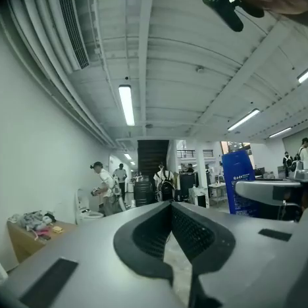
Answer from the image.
At what distance from the camera does the spot at pixel column 196, row 190 appear? I need it in meters. Digits only. 2.86
From the camera's point of view, is the spot at pixel column 231, row 105 or the spot at pixel column 189, row 72 farther away? spot at pixel column 231, row 105
What's the depth of the spot at pixel column 99, row 166 in this frame? I need it in meters. Digits only. 2.19
Which is further into the scene, the spot at pixel column 192, row 177 or the spot at pixel column 236, row 108? spot at pixel column 192, row 177
From the camera, how far is the spot at pixel column 166, row 174? I need it in meters. Digits only. 2.30
